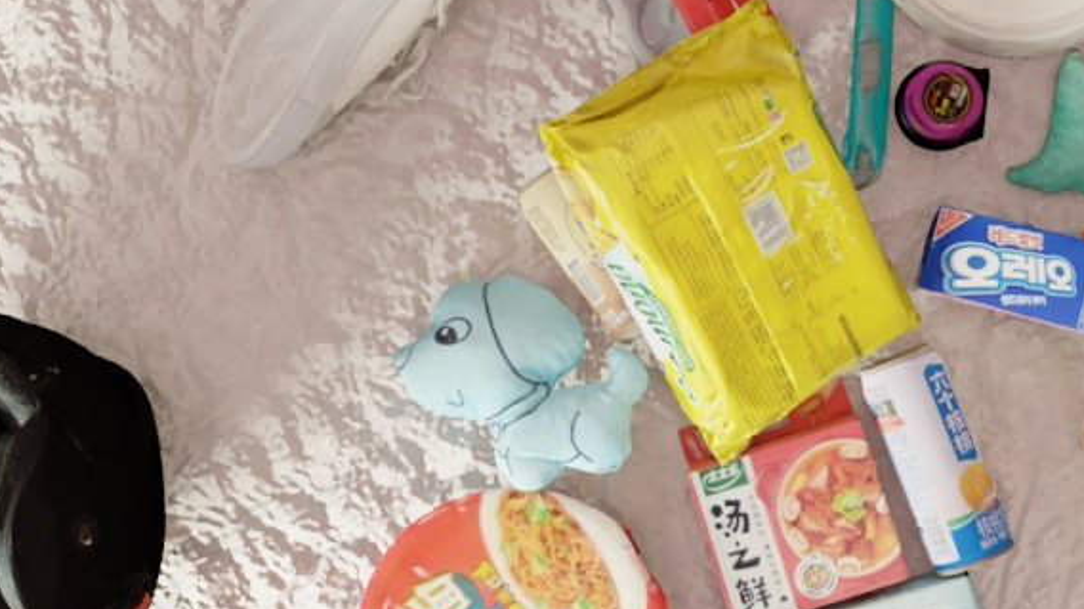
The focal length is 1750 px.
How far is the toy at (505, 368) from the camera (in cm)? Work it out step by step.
Edge pixels: (432, 309), (625, 462)
Real size ≈ 15.1 cm
Size in pixels = √((625 − 432)² + (462 − 309)²) = 246 px
Depth = focal length × real size ÷ size in pixels = 1750 × 15.1 ÷ 246 = 107.4 cm
